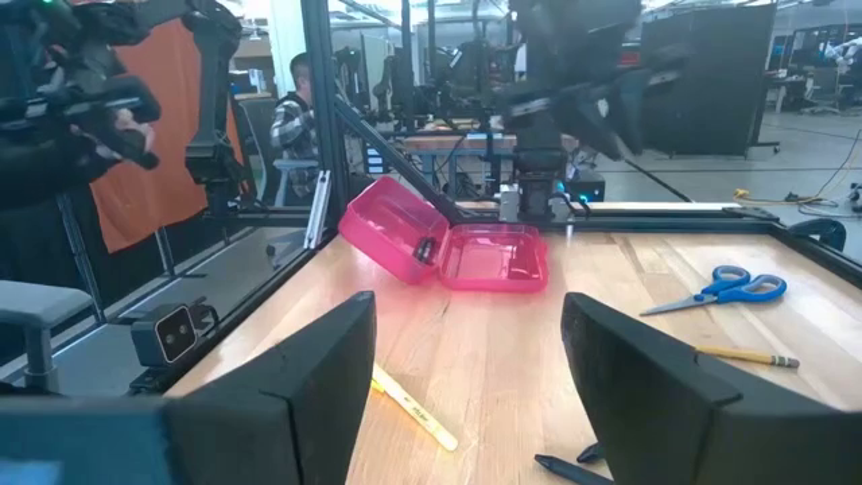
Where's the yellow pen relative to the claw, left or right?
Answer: Aligning the TCP with the yellow pen requires a shift to the left.
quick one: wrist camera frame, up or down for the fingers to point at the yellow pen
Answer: Pointing the TCP at the yellow pen means moving it in the image down.
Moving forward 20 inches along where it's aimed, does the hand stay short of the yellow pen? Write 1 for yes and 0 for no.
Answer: 0
